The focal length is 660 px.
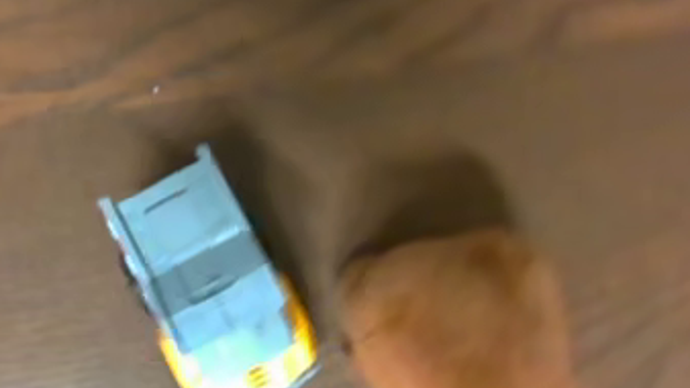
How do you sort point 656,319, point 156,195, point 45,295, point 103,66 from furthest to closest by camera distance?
point 656,319 → point 103,66 → point 45,295 → point 156,195

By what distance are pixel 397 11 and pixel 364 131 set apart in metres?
0.063

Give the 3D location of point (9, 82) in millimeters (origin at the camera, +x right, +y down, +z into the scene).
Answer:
(-159, -54, 297)

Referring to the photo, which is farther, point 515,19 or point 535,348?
point 515,19

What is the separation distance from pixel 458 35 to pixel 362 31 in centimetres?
4.7

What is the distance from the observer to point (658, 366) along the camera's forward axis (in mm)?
337

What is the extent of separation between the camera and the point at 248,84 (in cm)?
31.9

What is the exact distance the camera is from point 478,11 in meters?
0.346

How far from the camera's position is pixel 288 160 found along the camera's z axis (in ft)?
1.042

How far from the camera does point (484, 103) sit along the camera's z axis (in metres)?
0.340

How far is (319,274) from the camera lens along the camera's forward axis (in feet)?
1.025

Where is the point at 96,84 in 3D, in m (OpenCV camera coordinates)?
(-0.118, -0.053, 0.305)

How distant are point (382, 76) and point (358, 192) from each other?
0.058m

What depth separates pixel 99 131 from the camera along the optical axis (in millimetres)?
302

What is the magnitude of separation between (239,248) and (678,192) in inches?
9.02

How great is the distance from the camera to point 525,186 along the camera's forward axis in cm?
33.8

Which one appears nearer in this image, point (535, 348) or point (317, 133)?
point (535, 348)
